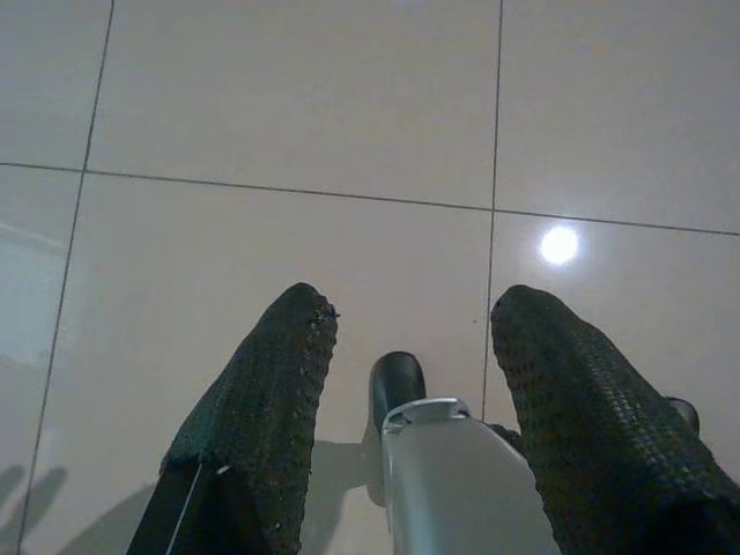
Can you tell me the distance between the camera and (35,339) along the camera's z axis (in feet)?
2.029

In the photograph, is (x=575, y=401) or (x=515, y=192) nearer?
(x=575, y=401)

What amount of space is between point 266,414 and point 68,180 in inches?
28.84

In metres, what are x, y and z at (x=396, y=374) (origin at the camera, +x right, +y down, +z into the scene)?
(0.028, 0.124, 0.602)

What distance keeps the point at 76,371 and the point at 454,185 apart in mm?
583

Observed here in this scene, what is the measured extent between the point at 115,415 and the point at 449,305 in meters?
0.476

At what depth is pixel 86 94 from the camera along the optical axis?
2.182 ft

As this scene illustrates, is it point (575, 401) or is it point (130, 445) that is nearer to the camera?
point (575, 401)

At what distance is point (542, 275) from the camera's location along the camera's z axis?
670 mm

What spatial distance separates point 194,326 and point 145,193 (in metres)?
0.202

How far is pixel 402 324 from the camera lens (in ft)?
2.131

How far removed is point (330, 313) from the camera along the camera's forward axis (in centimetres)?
9.8

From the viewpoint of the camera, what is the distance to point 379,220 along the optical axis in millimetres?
664

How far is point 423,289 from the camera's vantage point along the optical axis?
2.154 ft

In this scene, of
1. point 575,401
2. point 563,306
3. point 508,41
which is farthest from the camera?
point 508,41

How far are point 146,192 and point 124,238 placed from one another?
0.235 feet

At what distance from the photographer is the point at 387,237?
662 millimetres

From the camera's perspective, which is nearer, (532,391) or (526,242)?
(532,391)

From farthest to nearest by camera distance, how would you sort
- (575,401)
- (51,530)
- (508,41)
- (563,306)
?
(508,41)
(51,530)
(563,306)
(575,401)

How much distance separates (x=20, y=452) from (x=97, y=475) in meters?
0.103

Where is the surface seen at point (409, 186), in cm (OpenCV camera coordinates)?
(5.1, -13.3, 67.4)

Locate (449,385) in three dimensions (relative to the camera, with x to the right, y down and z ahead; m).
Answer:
(0.103, 0.149, 0.644)

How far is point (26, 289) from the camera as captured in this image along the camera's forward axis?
0.628 meters
